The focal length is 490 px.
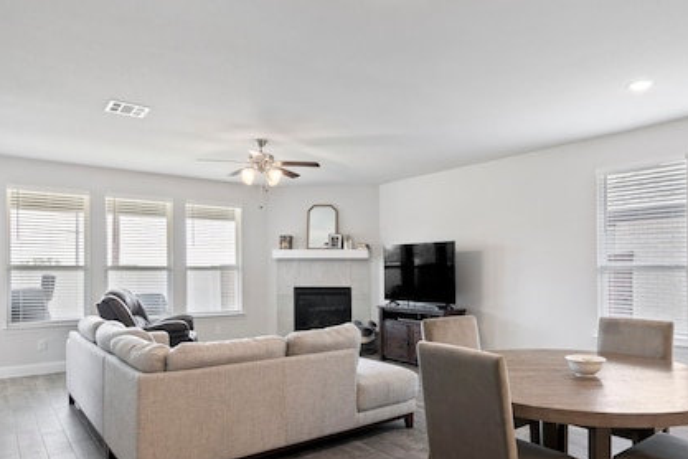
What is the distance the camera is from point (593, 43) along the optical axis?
2.82 m

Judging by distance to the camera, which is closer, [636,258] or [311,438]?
[311,438]

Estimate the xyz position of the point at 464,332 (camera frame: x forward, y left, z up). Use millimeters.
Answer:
(3209, -826, -706)

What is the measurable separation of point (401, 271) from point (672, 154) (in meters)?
3.40

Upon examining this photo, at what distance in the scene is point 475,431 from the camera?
1.83 m

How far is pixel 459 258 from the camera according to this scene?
6.08 metres

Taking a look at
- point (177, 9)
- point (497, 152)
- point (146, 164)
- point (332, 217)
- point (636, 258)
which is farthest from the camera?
point (332, 217)

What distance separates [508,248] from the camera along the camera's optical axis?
5460mm

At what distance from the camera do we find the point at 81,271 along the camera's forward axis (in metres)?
6.44

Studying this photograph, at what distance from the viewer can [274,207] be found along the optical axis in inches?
306

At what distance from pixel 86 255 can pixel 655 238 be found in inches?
254

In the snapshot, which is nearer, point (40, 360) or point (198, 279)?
point (40, 360)

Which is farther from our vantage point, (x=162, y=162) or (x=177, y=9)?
(x=162, y=162)

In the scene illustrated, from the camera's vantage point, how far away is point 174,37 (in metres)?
2.98

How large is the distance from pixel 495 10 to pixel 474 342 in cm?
202

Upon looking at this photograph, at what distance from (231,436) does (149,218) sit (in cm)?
465

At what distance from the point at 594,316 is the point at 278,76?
3644 mm

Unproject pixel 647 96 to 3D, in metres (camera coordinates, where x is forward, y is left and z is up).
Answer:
(3.57, -2.29, 1.00)

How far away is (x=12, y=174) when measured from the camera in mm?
6125

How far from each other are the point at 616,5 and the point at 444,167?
3837mm

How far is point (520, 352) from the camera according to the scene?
2.91m

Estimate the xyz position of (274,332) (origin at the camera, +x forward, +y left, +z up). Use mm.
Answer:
(7472, 1028, -1591)

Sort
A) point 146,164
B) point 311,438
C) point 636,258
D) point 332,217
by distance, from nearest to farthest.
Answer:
point 311,438 < point 636,258 < point 146,164 < point 332,217
